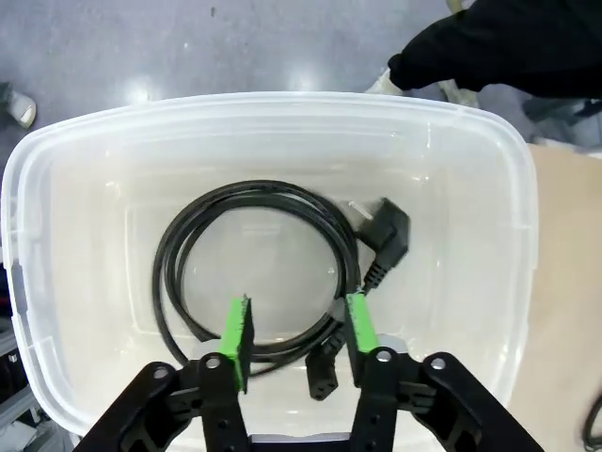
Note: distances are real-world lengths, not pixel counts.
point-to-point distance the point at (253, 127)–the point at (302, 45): 1105 millimeters
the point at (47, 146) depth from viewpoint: 168 millimeters
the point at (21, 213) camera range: 172 millimeters
